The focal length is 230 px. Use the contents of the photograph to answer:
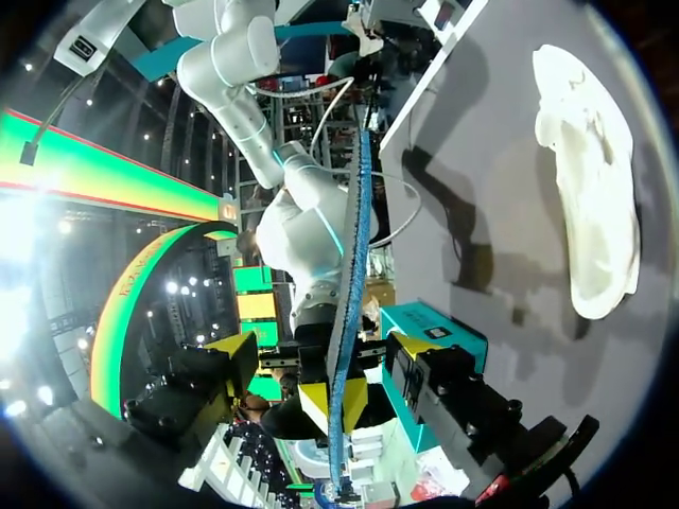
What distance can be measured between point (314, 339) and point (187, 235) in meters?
5.082

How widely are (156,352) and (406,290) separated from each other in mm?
5133

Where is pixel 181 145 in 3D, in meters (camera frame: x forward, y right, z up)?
(4.378, -3.906, 2.812)

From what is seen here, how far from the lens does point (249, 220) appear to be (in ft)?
8.392

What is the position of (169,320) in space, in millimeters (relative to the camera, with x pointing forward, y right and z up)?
(3961, -3707, -1523)

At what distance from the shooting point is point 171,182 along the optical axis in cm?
346.2

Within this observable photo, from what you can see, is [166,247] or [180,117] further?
[180,117]

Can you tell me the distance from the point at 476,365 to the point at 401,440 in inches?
152.25

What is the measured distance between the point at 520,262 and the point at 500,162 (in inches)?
6.67

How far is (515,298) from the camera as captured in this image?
28.0cm

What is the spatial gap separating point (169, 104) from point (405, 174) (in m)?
6.257

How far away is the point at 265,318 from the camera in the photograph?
18.943 ft

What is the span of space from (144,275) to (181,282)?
1462mm

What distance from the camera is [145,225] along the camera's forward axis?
361.8cm

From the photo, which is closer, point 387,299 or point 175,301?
point 387,299

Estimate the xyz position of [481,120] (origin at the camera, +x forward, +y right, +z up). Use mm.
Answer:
(291, 274, 246)

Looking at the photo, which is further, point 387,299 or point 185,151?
point 185,151

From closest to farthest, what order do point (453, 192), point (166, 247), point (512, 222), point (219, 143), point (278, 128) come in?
1. point (512, 222)
2. point (453, 192)
3. point (278, 128)
4. point (166, 247)
5. point (219, 143)

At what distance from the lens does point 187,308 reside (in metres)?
4.647

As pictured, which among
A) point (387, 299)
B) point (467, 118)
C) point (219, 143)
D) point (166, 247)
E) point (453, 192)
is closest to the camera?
point (467, 118)

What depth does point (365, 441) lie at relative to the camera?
4051mm

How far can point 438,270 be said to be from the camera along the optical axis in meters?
0.566

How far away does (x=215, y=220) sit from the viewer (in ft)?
16.482
